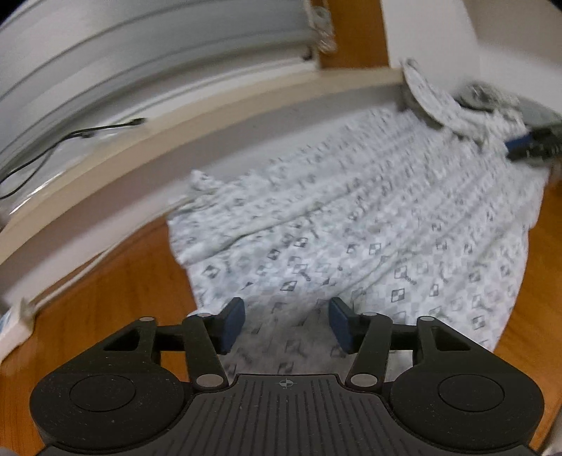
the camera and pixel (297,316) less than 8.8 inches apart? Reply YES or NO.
YES
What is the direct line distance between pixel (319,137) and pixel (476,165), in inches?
9.6 inches
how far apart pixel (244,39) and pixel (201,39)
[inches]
2.8 inches
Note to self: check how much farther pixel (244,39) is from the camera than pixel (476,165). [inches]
1.7 inches
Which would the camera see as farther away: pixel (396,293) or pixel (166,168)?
pixel (166,168)
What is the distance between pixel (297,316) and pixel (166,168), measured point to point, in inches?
9.8 inches
